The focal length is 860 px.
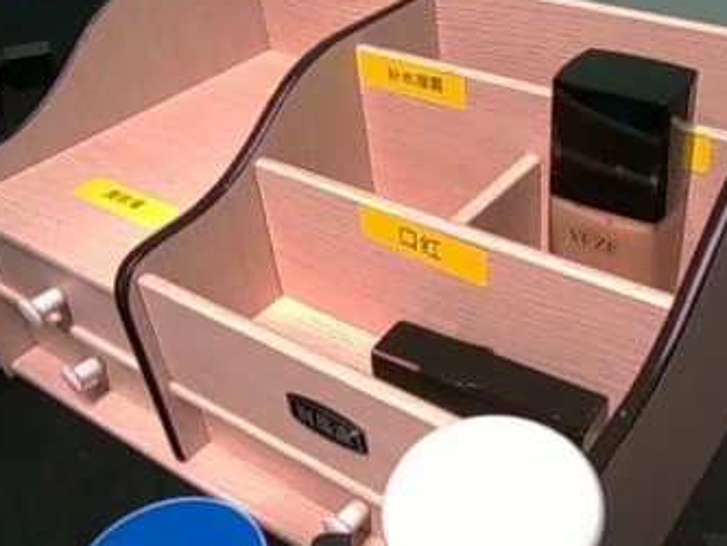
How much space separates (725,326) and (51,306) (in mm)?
237

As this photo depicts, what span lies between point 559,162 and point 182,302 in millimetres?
123

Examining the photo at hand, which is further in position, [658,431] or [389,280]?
[389,280]

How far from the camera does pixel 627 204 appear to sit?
0.823 feet

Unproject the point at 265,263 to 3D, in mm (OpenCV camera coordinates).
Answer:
(-36, -4, 331)

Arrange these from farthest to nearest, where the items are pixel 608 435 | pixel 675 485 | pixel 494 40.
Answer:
pixel 494 40, pixel 675 485, pixel 608 435

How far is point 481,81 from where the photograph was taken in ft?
0.982

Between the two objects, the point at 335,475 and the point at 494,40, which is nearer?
the point at 335,475

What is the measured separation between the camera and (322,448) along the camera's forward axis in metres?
0.265

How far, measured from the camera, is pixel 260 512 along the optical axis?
31.2 centimetres

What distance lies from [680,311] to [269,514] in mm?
168

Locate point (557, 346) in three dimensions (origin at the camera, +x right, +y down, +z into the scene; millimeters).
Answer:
(59, 22, 255)

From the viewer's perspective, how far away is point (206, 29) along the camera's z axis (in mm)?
416

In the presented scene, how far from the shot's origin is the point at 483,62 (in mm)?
361

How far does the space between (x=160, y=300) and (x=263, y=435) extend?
0.054m

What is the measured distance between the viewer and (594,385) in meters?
0.253

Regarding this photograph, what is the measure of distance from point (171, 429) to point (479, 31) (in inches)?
7.79

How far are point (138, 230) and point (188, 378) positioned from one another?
0.060m

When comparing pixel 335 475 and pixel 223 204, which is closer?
pixel 335 475

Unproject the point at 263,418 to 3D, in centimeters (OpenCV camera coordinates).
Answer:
(-3.1, 4.6, 28.0)

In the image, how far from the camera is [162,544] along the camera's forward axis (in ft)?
0.800

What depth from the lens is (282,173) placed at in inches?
11.89

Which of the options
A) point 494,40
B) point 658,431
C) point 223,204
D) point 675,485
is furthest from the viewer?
point 494,40
